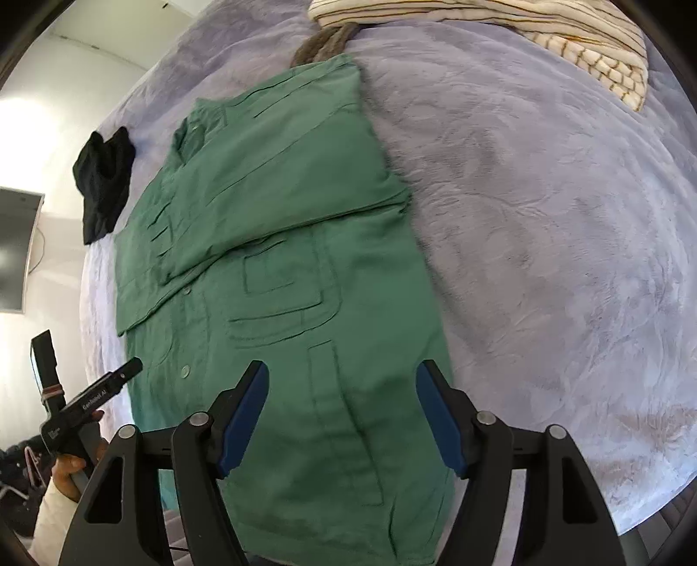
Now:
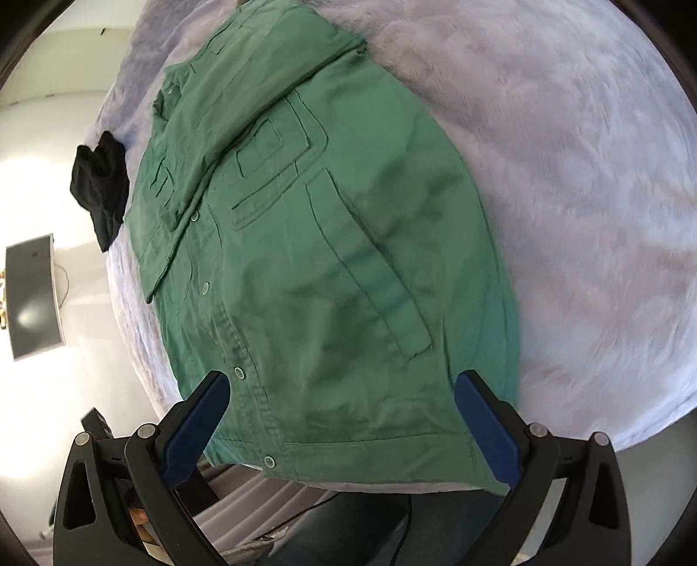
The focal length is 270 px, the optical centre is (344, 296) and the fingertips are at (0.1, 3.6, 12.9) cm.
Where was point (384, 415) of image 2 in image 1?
[333, 535]
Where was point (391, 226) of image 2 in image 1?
[376, 421]
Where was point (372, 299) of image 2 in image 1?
[344, 463]
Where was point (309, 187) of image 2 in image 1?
[311, 353]
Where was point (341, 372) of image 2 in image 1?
[304, 498]
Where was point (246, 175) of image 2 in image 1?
[250, 292]
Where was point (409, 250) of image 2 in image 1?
[386, 441]
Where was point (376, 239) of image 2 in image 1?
[360, 426]
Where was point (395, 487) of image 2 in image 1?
out of view
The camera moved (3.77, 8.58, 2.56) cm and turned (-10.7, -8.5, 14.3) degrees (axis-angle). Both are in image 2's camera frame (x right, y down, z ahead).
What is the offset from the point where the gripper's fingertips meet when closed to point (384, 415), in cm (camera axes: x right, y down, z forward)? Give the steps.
Same point in image 1: (333, 535)
Lens distortion: too large to triangulate
Estimated depth ≈ 17.8 cm
Right of the camera ≈ 2.9 cm
Down from the camera ≈ 8.5 cm
Offset = (right, down, depth) - fingertips = (2.9, 8.5, 17.8) - (0.1, 3.6, 12.9) = (2.8, 4.9, 4.9) cm
Would closing now pinch that exact spot? no
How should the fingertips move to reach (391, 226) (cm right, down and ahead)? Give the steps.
Same point in image 1: (376, 421)
Lens distortion: too large to triangulate
Estimated depth ≈ 15.5 cm
Right of the camera ≈ 2.8 cm
Down from the camera ≈ -4.2 cm
Offset = (right, down, depth) - fingertips = (2.8, -4.2, 15.5) - (0.1, 3.6, 12.9) = (2.7, -7.8, 2.6) cm
Would closing now pinch that exact spot? no
